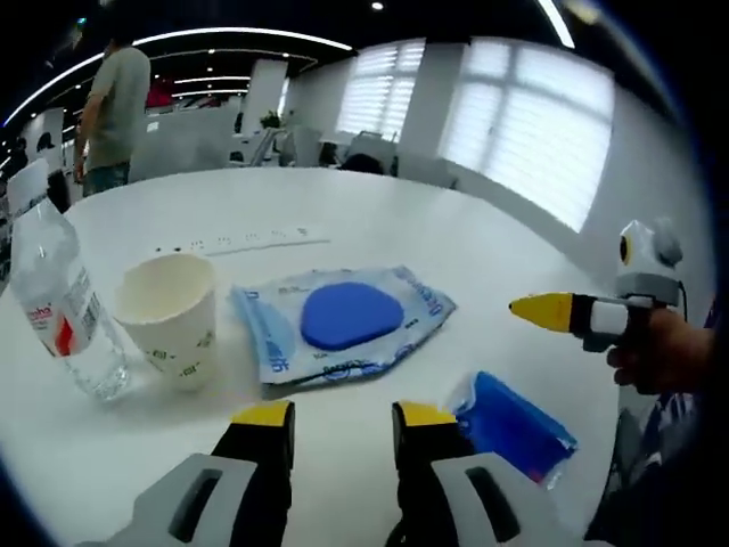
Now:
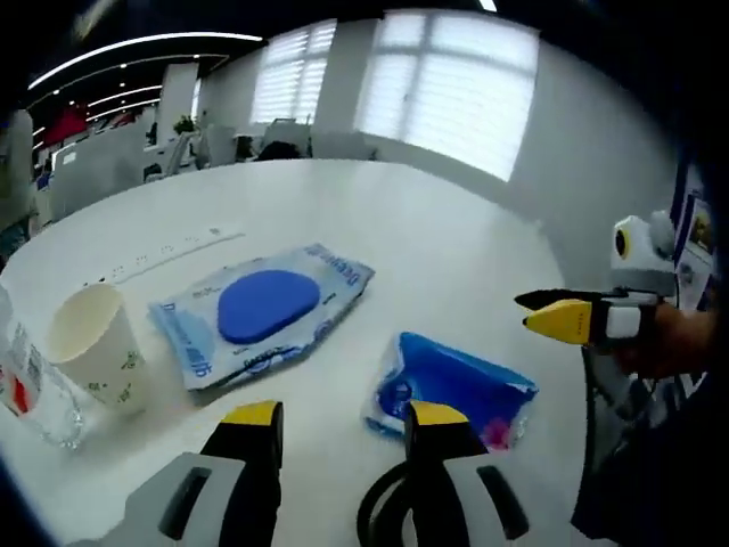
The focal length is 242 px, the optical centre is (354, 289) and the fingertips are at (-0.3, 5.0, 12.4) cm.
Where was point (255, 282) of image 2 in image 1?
[343, 291]
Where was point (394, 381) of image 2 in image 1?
[461, 415]
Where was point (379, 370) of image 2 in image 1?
[449, 402]
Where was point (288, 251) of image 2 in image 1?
[377, 268]
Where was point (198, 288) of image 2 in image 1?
[285, 285]
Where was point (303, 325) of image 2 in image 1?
[384, 344]
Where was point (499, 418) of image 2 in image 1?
[535, 469]
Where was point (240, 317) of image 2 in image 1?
[325, 323]
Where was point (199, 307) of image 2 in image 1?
[285, 303]
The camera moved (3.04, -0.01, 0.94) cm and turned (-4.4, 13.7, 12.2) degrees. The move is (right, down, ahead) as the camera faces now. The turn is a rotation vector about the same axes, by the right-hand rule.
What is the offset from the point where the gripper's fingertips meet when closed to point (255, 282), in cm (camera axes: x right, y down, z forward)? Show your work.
Same point in image 1: (343, 291)
Lens distortion: too large to triangulate
Depth by eye ≈ 23.9 cm
Right of the camera ≈ -10.4 cm
Down from the camera ≈ -0.8 cm
From the fingertips = (right, down, depth) − fingertips = (-10.4, -0.8, 23.9) − (-0.3, 5.0, 12.4) = (-10.1, -5.8, 11.5) cm
Would closing now pinch that exact spot? no
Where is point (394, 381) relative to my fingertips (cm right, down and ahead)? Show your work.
Same point in image 1: (461, 415)
Lens distortion: too large to triangulate
Depth by eye ≈ 16.8 cm
Right of the camera ≈ 3.0 cm
Down from the camera ≈ 6.7 cm
From the fingertips = (right, down, depth) − fingertips = (3.0, 6.7, 16.8) − (-0.3, 5.0, 12.4) = (3.3, 1.7, 4.4) cm
Would closing now pinch that exact spot? no
